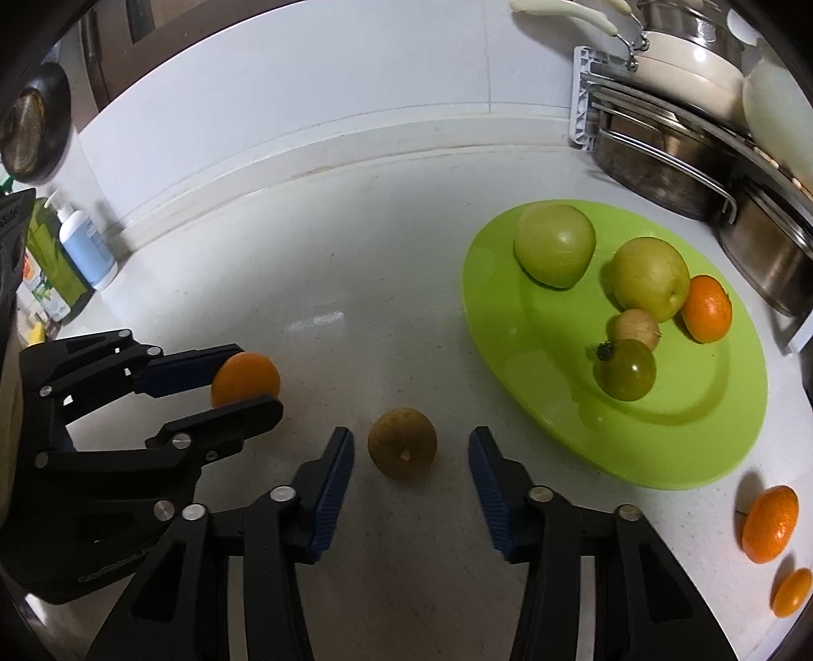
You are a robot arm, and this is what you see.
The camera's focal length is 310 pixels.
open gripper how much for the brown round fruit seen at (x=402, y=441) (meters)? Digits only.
0.026
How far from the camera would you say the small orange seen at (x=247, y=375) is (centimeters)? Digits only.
12.0
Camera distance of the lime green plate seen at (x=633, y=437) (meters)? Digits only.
0.106
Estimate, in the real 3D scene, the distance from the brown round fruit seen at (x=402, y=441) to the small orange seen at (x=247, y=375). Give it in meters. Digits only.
0.071
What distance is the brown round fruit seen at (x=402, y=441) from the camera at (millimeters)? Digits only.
110
